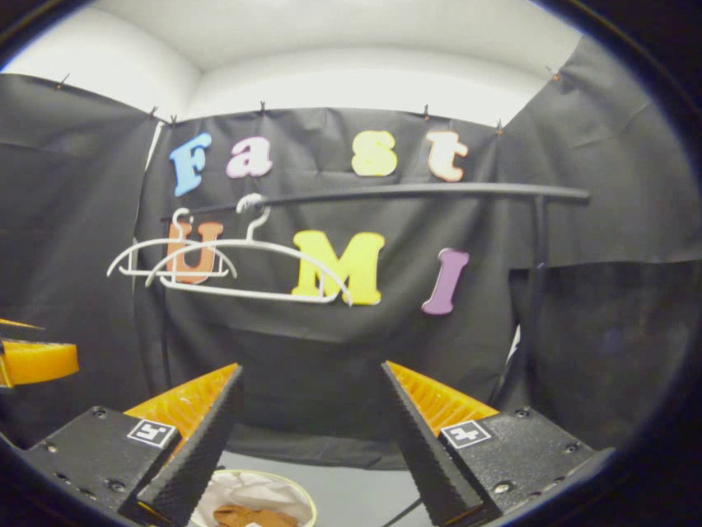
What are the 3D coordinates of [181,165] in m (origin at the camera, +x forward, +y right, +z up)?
(1.018, -0.811, 0.560)

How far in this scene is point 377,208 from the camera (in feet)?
3.50

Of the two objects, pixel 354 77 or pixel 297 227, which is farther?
pixel 354 77

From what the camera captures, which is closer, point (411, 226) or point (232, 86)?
point (411, 226)

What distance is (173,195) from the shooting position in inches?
40.27

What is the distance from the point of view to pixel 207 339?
0.98m

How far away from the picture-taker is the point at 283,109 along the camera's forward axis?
3.608 ft

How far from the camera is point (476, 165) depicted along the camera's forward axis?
1.07m

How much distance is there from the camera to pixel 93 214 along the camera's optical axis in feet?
2.23

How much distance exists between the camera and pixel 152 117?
856 millimetres

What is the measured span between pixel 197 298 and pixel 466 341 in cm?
117.6

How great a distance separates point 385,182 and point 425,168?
20.4cm

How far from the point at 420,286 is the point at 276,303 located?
1.894ft

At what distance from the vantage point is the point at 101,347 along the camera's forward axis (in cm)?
67.2

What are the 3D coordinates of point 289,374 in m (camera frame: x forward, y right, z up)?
(0.989, -0.242, -0.523)

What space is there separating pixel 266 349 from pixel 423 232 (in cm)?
84.1

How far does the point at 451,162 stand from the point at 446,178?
0.361 ft

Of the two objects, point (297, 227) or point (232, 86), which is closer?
point (297, 227)

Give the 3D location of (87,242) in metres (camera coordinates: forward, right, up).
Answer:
(0.660, -1.046, 0.106)

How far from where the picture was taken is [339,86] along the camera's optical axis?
130.7 cm

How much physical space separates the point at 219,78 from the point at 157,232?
1578 millimetres
